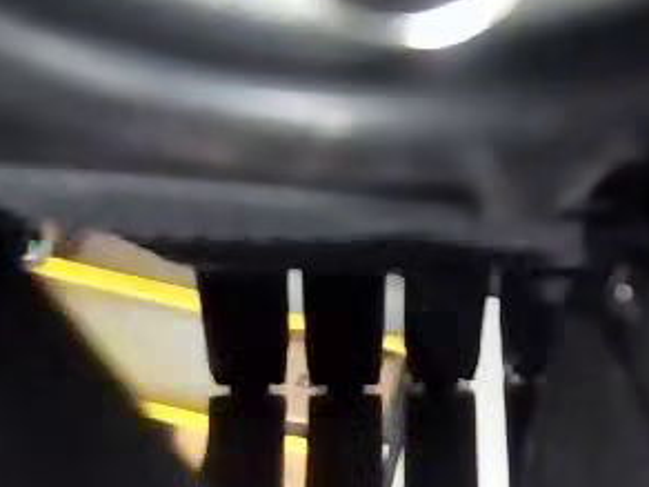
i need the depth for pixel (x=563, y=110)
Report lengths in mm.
47 mm.

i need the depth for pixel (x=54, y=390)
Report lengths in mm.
65 mm.

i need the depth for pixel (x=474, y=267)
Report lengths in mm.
99 mm.

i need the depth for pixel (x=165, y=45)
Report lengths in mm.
49 mm.

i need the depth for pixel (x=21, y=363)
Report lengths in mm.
64 mm.

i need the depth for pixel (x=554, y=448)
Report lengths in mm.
58 mm.

